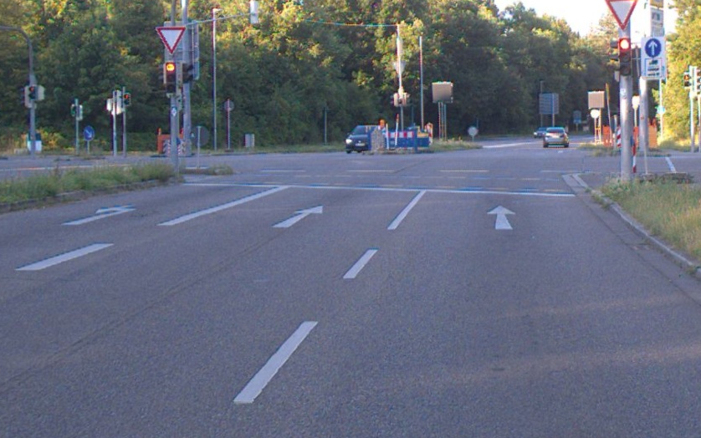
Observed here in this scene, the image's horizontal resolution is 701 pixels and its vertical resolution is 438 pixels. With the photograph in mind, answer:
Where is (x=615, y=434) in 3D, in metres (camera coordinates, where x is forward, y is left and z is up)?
(6.60, -1.30, -1.01)

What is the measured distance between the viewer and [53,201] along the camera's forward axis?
25.2m

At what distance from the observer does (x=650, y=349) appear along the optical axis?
896 cm

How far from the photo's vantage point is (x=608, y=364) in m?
8.41

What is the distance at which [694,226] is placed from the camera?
1562 centimetres

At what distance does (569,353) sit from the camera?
29.1 ft

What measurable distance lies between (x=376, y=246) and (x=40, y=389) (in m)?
8.88

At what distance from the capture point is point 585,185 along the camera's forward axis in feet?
99.9

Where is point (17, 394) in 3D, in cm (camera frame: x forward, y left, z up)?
(802, 188, -94)

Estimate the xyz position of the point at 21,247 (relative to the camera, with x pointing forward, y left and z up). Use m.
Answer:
(16.71, 3.90, -0.31)

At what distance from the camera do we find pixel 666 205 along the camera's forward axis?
1981cm

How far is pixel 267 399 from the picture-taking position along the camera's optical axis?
7658 millimetres

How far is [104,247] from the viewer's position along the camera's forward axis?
16.7 metres

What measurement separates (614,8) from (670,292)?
1836 cm
